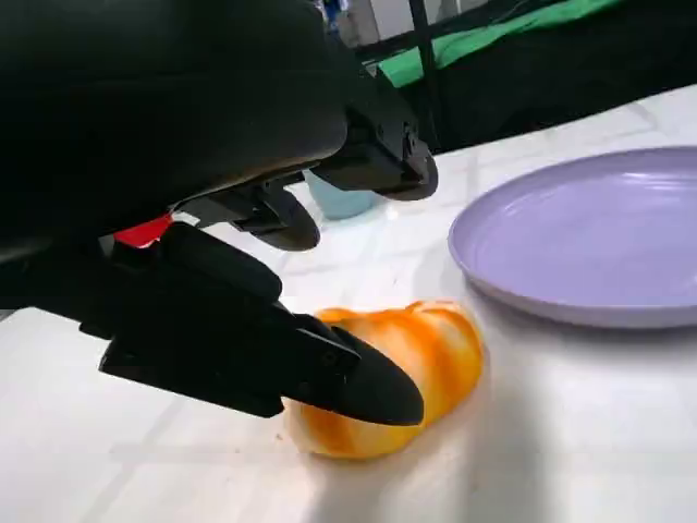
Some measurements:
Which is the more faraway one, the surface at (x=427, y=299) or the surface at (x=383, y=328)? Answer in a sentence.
Seen from the camera, of the surface at (x=427, y=299) and the surface at (x=383, y=328) the further one is the surface at (x=427, y=299).
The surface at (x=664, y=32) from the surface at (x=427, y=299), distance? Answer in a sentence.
The surface at (x=664, y=32) and the surface at (x=427, y=299) are 68.2 cm apart.
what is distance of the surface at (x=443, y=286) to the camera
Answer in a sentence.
In this image, the depth of the surface at (x=443, y=286) is roughly 29.1 cm.
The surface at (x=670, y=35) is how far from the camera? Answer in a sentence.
The distance between the lens and the surface at (x=670, y=35) is 65.1 cm.
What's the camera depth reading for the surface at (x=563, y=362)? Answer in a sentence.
The camera is separated from the surface at (x=563, y=362) by 20.0 cm.
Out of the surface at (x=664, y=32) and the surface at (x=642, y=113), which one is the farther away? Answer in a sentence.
Of the surface at (x=664, y=32) and the surface at (x=642, y=113), the one with the larger depth is the surface at (x=664, y=32).
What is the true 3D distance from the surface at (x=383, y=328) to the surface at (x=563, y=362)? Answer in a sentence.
The surface at (x=563, y=362) lies at a distance from the surface at (x=383, y=328) of about 8.8 cm.
